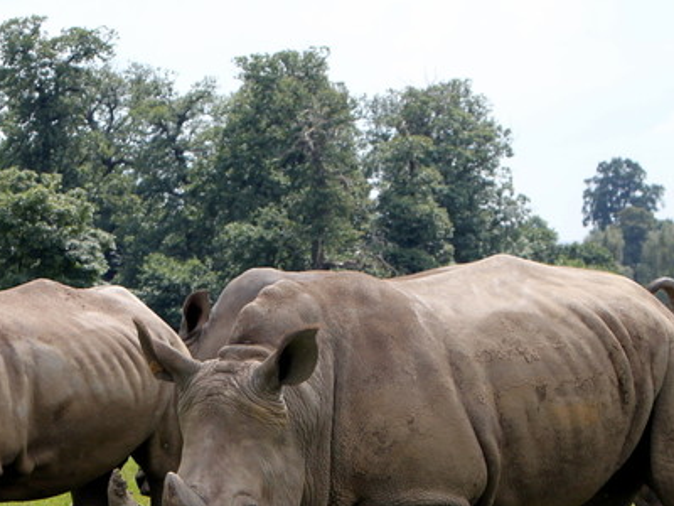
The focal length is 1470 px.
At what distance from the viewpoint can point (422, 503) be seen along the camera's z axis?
7440 mm

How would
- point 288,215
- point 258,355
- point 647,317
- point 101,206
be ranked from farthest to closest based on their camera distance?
point 101,206, point 288,215, point 647,317, point 258,355

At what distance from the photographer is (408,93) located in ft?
234

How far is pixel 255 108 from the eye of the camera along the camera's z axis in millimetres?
59537

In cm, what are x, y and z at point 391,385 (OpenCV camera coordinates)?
(28, 68, 761)

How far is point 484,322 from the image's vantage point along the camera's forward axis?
26.9 ft

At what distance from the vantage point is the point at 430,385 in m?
7.66

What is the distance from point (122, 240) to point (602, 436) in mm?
59415

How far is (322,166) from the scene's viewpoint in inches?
2240

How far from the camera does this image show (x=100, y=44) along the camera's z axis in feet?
212

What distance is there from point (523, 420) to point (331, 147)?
50042 mm

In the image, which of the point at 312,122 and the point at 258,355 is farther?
the point at 312,122

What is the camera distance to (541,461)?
8001 millimetres

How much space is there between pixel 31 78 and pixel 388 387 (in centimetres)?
5923

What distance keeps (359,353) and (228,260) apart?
4733 centimetres

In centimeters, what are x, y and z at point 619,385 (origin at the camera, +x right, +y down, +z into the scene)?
(159, 75, 843)

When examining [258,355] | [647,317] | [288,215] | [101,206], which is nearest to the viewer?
[258,355]

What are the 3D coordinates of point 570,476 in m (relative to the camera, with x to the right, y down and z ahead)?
(1.28, 1.23, 8.14)

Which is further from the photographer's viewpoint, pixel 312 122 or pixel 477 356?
pixel 312 122

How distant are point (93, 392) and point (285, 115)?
156ft

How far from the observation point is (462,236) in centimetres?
6656

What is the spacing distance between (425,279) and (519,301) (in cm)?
59

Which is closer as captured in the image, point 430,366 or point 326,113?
point 430,366
